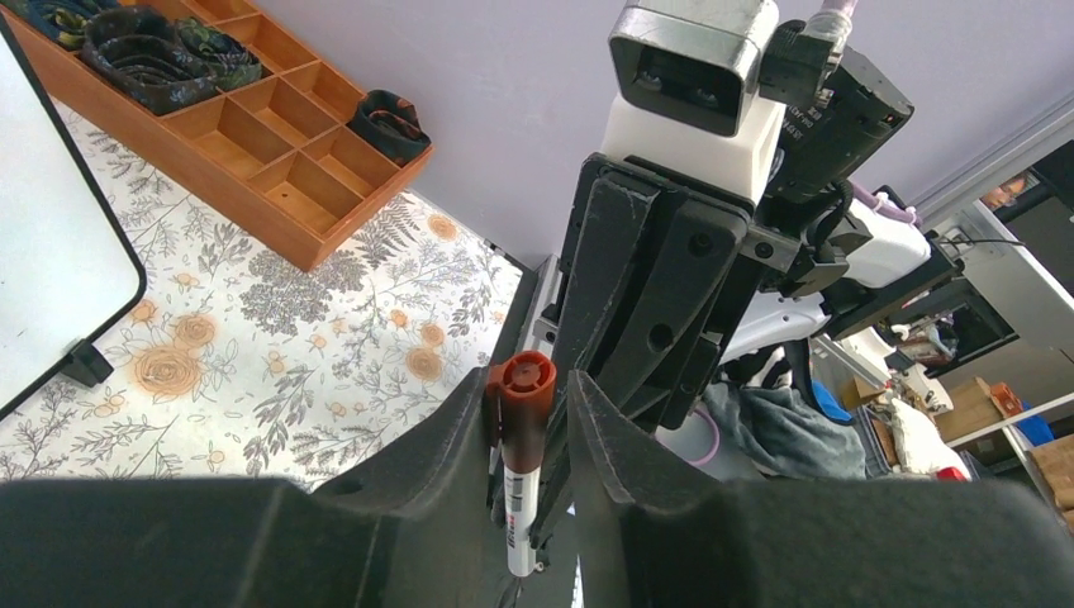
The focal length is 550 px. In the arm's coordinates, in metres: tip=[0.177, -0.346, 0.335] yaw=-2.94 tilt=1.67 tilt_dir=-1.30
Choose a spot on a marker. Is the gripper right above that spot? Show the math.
Marker: pixel (527, 385)
Spot straight below the gripper: below the picture
Offset right in the picture ≈ -0.014 m
Offset up in the picture ≈ -0.022 m, after correcting for the viewing angle (in raw pixels, the point is above the landing spot)
Picture right, in the arm's axes = (cos(yaw), sin(yaw)) = (cos(-2.94), sin(-2.94)) = (-0.980, -0.200)
Picture up, in the arm's axes = (-sin(yaw), cos(yaw)) = (0.200, -0.980)
Move = offset right × picture right + offset up × picture up = -0.014 × (-0.980, -0.200) + (-0.022) × (0.200, -0.980) = (0.009, 0.024) m
New position = tip + move = (0.177, -0.346) + (0.009, 0.024) = (0.186, -0.322) m
Length of the move = √(0.009² + 0.024²) = 0.026 m
Lined up (within 0.02 m)? 0.026 ≥ 0.02, so no
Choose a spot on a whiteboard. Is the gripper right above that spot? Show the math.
Whiteboard: pixel (72, 275)
Spot straight below the gripper: below the picture
Offset right in the picture ≈ -0.187 m
Offset up in the picture ≈ 0.168 m
Picture right, in the arm's axes = (cos(yaw), sin(yaw)) = (cos(-2.94), sin(-2.94)) = (-0.980, -0.200)
Picture up, in the arm's axes = (-sin(yaw), cos(yaw)) = (0.200, -0.980)
Move = offset right × picture right + offset up × picture up = -0.187 × (-0.980, -0.200) + 0.168 × (0.200, -0.980) = (0.217, -0.127) m
New position = tip + move = (0.177, -0.346) + (0.217, -0.127) = (0.394, -0.473) m
Length of the move = √(0.217² + (-0.127)²) = 0.251 m
Lined up (within 0.02 m)? 0.251 ≥ 0.02, so no
